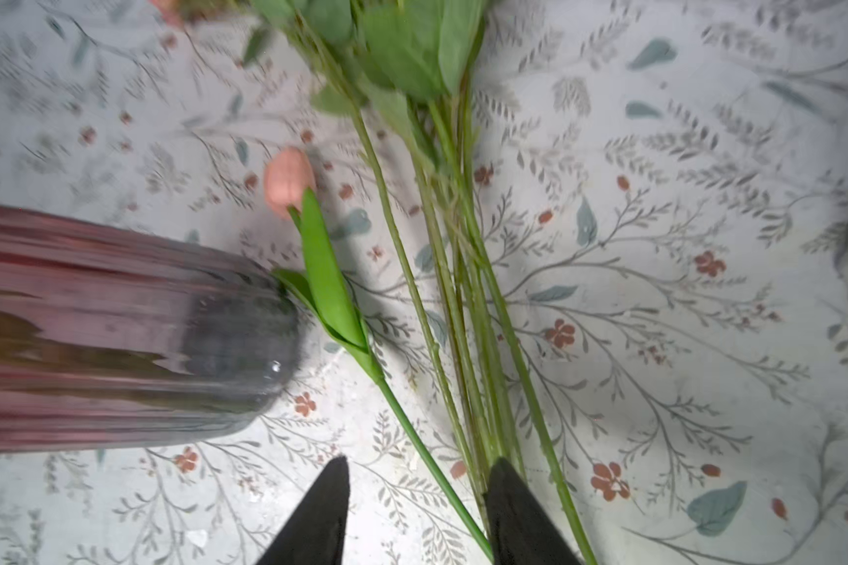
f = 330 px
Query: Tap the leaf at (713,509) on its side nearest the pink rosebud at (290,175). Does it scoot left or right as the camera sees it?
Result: right
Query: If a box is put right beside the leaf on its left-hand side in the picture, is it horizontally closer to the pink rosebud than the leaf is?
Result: yes
